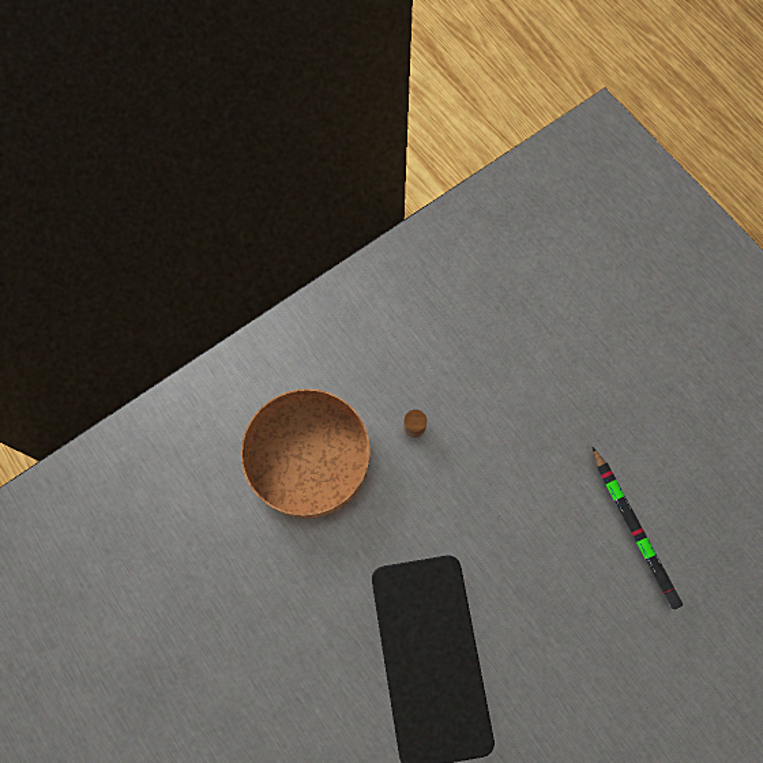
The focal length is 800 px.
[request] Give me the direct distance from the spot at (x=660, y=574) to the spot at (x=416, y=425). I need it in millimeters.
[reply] about 239 millimeters
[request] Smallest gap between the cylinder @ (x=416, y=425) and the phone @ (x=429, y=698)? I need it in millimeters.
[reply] about 107 millimeters
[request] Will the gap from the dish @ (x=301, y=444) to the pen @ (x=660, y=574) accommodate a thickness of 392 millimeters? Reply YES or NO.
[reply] NO
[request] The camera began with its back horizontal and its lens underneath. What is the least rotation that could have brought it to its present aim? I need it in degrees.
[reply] about 17 degrees
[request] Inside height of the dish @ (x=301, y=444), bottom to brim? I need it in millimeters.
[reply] about 26 millimeters
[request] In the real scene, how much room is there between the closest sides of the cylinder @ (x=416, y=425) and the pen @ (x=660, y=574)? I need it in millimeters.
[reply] about 147 millimeters
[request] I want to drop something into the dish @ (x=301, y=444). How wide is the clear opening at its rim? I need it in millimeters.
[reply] about 107 millimeters
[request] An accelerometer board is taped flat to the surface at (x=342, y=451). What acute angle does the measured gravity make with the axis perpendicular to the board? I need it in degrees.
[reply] about 0 degrees
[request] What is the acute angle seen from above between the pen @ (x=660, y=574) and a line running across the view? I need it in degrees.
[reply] about 66 degrees
